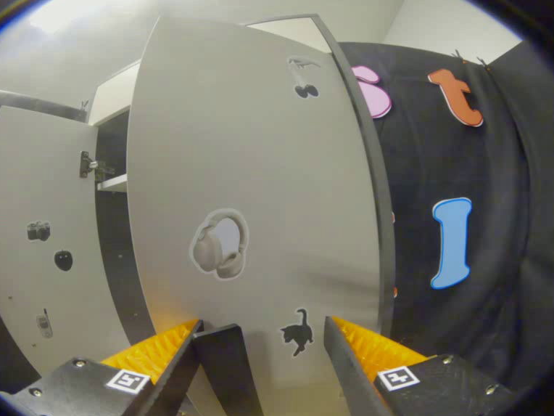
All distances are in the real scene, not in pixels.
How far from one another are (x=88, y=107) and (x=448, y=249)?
99.1 centimetres

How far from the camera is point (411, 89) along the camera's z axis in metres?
0.547

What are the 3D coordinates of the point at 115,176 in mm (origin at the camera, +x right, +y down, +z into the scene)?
(-336, -82, 403)

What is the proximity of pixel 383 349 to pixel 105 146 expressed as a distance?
550mm

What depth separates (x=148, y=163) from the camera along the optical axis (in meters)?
0.127

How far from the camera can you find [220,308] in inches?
5.39

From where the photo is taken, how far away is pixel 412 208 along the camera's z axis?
54.1 cm

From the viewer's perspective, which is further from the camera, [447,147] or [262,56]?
[447,147]

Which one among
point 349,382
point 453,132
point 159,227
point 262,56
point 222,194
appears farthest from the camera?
point 453,132

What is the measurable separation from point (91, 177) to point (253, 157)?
0.369 meters

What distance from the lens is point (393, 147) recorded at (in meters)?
0.554

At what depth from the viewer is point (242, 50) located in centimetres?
17.8

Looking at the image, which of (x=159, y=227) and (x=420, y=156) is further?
(x=420, y=156)

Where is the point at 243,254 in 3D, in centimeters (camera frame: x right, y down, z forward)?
(-2.3, 3.5, 15.2)

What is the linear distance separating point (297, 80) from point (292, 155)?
10.3 cm

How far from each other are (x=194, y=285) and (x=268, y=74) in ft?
0.694

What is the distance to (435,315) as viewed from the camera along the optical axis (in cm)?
51.6

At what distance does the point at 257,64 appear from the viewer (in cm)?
18.4

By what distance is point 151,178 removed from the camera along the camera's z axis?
0.127 meters

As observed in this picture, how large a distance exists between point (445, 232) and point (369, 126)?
0.484m

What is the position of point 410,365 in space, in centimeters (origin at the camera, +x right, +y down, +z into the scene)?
(5.8, 7.2, 6.4)

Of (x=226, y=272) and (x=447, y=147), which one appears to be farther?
(x=447, y=147)

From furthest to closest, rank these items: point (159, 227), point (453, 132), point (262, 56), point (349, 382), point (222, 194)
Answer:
point (453, 132) > point (262, 56) > point (222, 194) > point (159, 227) > point (349, 382)
